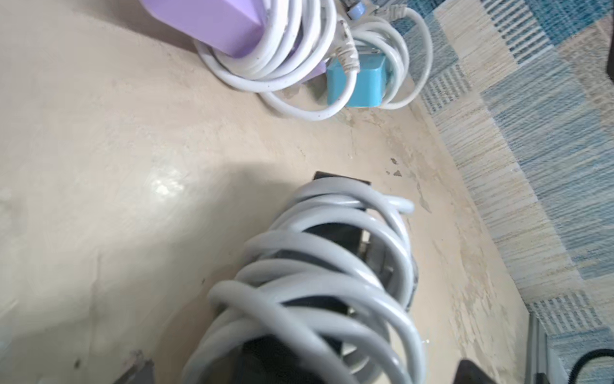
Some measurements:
| depth to the point at (x=57, y=92) | 5 in. |
| the point at (x=8, y=222) depth (from camera) | 4 in. |
| the point at (x=520, y=294) vs the point at (x=50, y=22) nearer | The point at (x=50, y=22). |
| the point at (x=378, y=232) z distance from camera | 5 in. |
| the point at (x=503, y=30) camera range | 26 in. |
| distance from the point at (x=378, y=232) to the point at (x=8, y=222) | 5 in. |
